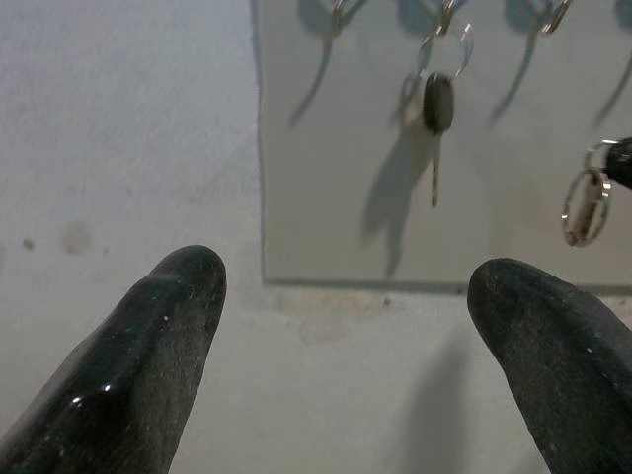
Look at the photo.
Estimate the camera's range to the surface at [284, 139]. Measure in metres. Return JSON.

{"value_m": 0.271}

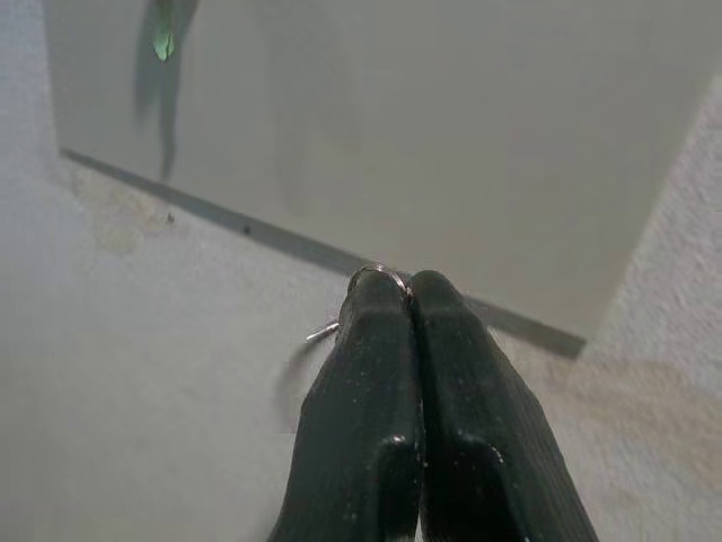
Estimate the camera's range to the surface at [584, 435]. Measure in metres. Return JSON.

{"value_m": 0.189}

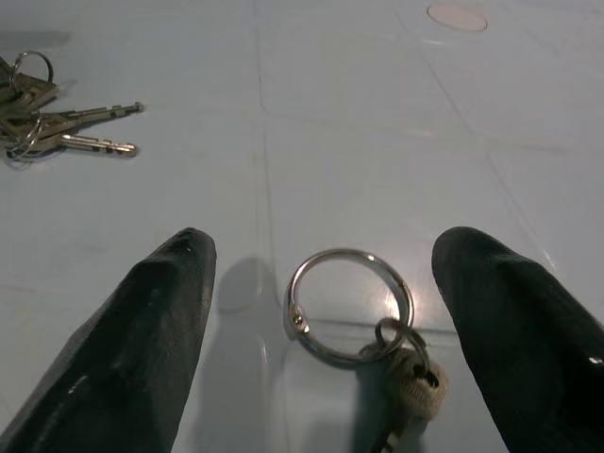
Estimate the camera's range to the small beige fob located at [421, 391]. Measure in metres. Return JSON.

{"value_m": 0.106}

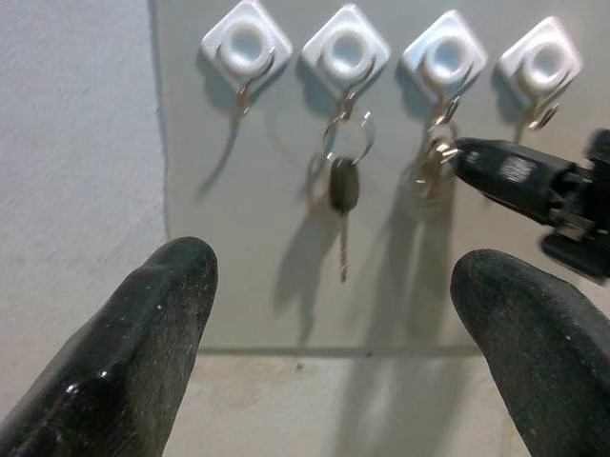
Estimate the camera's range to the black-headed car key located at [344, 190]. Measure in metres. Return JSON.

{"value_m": 0.232}

